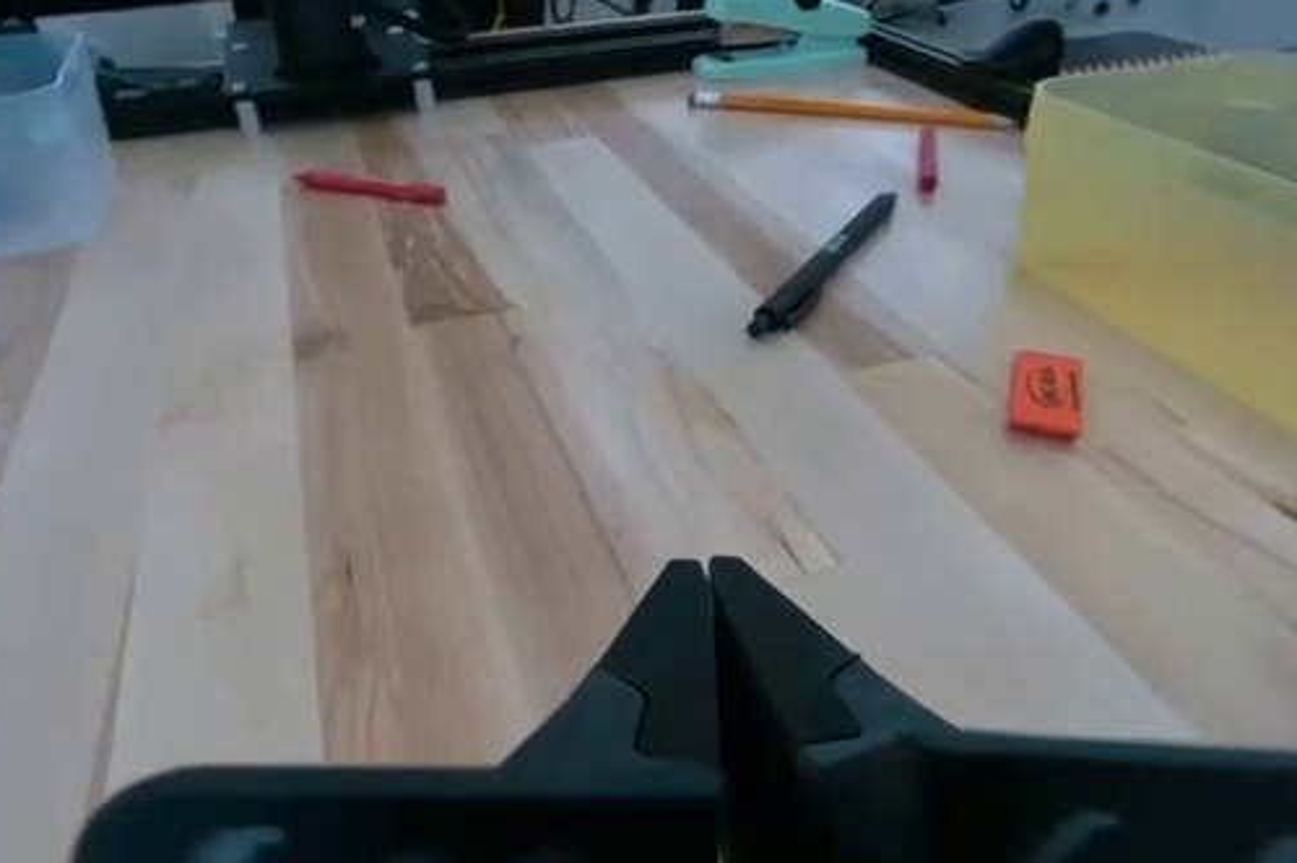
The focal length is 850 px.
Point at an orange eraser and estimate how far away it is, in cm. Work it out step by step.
Location: (1043, 404)
Edge pixels: (1009, 395), (1082, 395)
Apparent size = 1082 - 1009 = 73 px
Physical size ≈ 2.3 cm
Depth = focal length · physical size / apparent size = 850 · 2.3 / 73 = 26.8 cm
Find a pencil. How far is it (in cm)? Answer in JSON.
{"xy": [708, 100], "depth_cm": 52.0}
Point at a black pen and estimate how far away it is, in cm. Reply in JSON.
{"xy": [794, 300], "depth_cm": 31.5}
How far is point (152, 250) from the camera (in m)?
0.378
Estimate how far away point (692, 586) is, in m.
0.095
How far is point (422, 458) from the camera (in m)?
0.257
